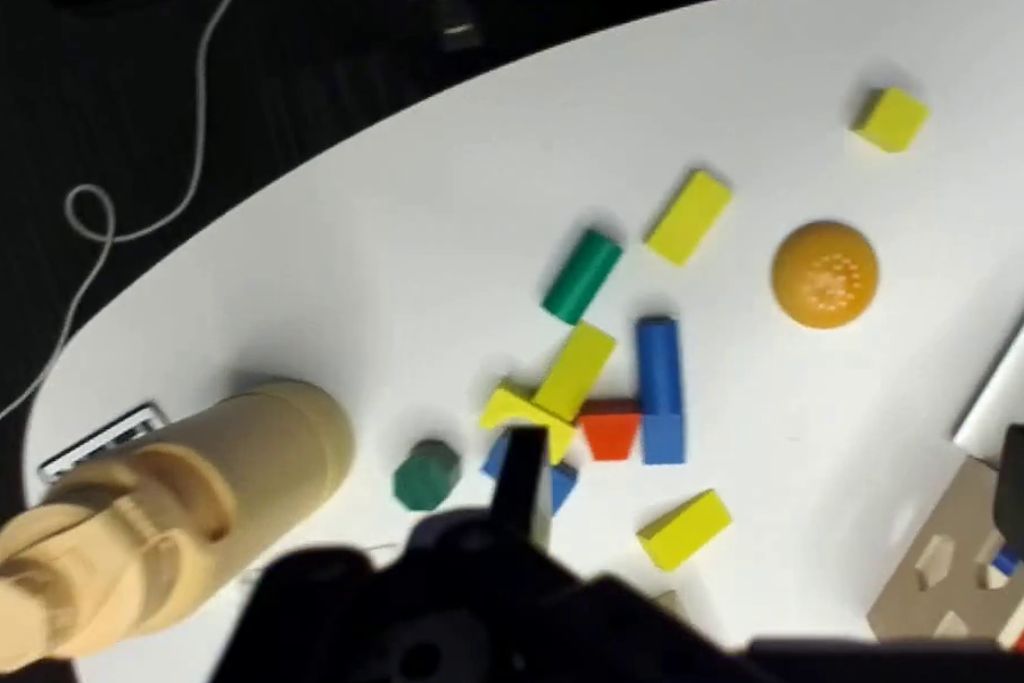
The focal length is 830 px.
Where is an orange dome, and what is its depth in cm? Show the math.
Position in the image: (824, 274)
Endpoints: (825, 221), (825, 329)
Span in pixels = 329 - 221 = 108 px
True span ≈ 7.1 cm
Depth = focal length × true span / span in pixels = 830 × 7.1 / 108 = 54.6 cm
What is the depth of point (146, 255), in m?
1.392
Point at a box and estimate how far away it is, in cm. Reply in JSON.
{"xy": [909, 610], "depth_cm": 55.3}
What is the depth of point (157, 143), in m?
1.363
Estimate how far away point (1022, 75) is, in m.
0.535
